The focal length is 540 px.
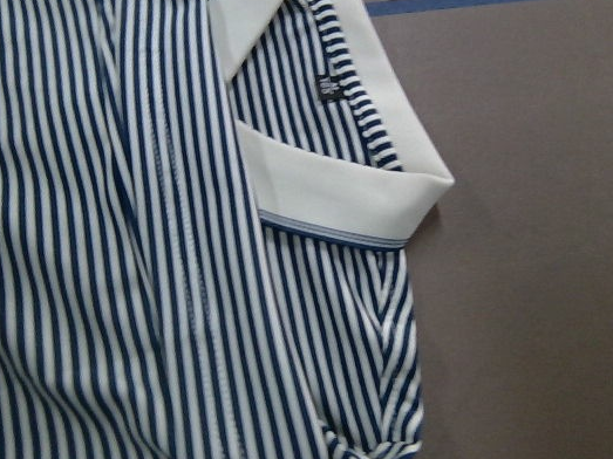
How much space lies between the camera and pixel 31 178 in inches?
9.83

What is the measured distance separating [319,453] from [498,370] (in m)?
0.088

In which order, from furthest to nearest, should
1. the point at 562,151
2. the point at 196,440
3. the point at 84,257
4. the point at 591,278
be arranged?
the point at 562,151 → the point at 591,278 → the point at 84,257 → the point at 196,440

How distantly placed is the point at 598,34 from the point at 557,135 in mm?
79

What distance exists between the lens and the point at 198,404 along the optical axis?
0.704 feet

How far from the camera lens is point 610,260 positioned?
260mm

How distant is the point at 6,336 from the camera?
22.1 cm

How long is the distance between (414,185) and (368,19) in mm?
105

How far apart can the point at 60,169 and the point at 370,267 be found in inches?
5.85

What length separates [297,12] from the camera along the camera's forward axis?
0.295m

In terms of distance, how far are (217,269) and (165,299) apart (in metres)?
0.024

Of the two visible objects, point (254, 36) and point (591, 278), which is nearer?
point (591, 278)

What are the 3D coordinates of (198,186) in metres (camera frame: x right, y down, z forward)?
(-0.048, -0.019, 0.243)

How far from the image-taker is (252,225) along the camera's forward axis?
9.38 inches

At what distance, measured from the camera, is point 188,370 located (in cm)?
21.9

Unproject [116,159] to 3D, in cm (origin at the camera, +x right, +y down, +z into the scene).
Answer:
(-8.7, -3.2, 25.2)

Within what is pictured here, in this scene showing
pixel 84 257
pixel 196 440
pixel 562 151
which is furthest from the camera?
pixel 562 151

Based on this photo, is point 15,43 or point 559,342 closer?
point 559,342

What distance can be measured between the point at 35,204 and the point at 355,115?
0.504ft

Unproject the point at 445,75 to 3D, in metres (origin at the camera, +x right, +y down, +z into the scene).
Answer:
(0.076, -0.084, 0.293)

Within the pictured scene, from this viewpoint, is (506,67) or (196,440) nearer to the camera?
(196,440)

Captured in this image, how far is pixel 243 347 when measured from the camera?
0.221 meters

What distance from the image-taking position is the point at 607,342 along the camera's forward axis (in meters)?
0.245
